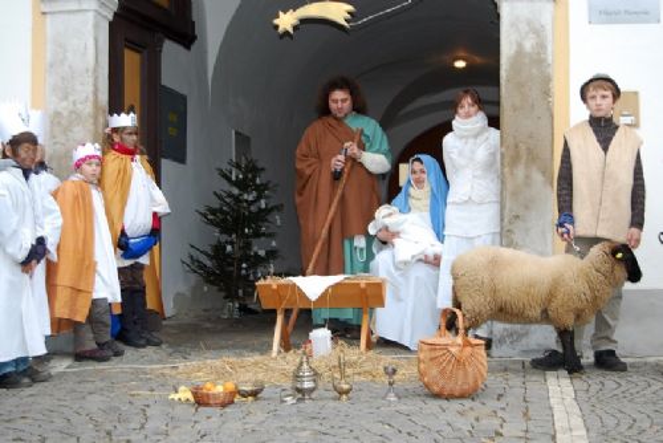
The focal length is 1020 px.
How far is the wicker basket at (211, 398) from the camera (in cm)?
548.0
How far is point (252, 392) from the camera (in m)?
5.61
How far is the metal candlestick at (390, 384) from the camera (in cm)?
559.0
